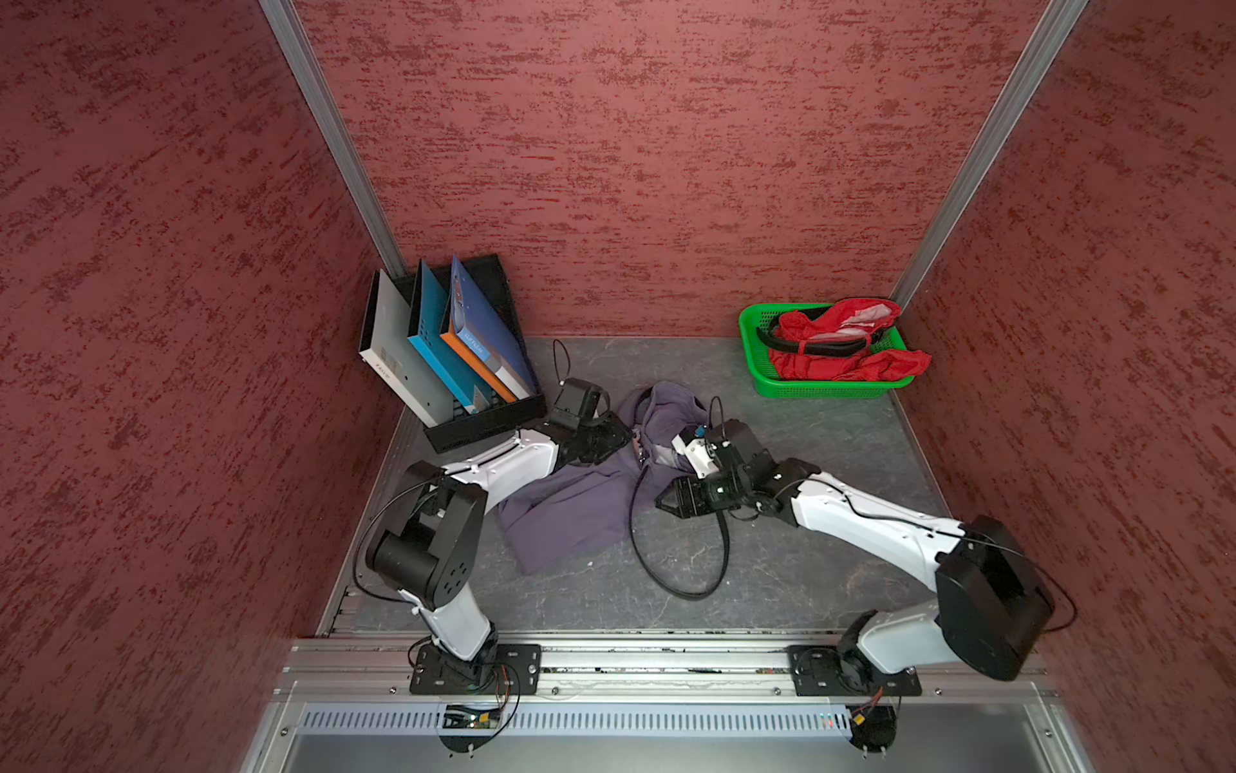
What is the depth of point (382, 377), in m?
0.833
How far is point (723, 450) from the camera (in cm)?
66.0
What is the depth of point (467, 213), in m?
0.988
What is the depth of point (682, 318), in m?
1.217
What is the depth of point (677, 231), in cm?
101.9
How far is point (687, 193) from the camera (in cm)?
95.2
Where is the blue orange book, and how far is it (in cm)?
(475, 335), 84.4 cm
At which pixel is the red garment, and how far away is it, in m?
(788, 324), 1.193 m
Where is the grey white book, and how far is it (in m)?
(386, 348), 0.827 m
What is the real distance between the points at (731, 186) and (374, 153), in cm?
69.6
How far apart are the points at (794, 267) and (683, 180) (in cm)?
35.1
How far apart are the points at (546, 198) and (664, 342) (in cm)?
46.8
